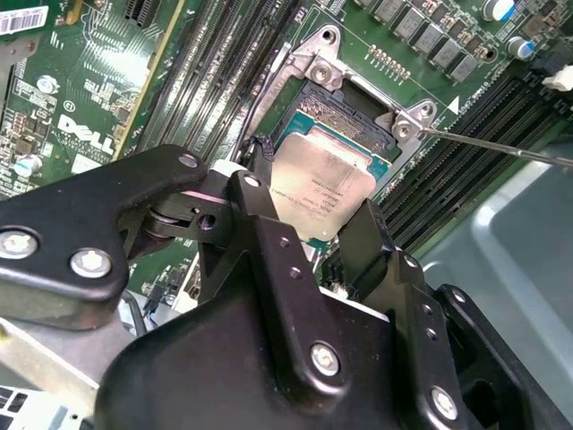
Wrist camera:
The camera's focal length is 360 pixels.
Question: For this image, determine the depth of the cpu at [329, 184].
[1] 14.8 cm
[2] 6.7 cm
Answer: [1] 14.8 cm

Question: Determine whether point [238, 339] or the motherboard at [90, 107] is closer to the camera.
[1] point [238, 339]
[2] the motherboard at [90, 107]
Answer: [1] point [238, 339]

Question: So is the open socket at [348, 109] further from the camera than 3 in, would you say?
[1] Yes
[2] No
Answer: [1] Yes

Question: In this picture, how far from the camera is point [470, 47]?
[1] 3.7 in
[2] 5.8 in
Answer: [2] 5.8 in

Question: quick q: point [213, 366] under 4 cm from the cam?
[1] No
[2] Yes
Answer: [1] No

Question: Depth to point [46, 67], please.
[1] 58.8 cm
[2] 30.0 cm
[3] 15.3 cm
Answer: [3] 15.3 cm

